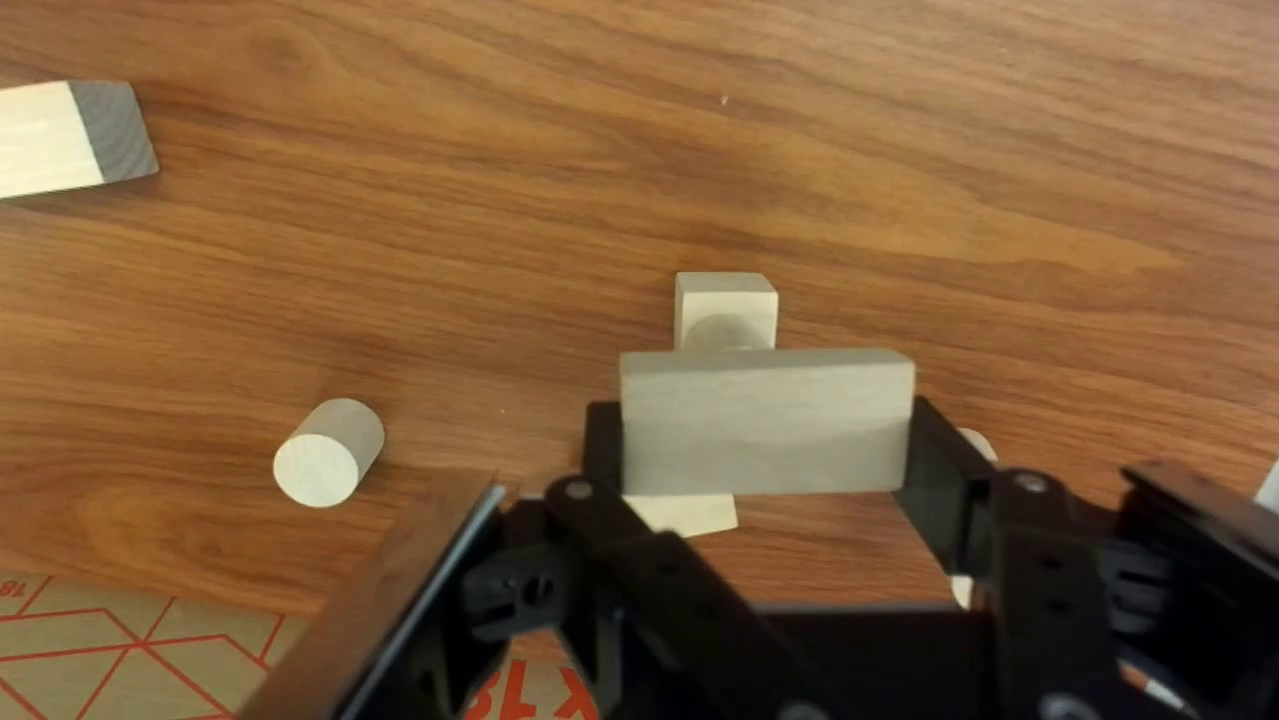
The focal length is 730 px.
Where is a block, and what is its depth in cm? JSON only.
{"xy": [766, 426], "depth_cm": 15.2}
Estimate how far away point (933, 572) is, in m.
0.319
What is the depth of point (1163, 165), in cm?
25.1
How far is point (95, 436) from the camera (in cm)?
28.7
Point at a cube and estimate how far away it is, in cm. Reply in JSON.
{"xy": [727, 291], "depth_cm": 23.7}
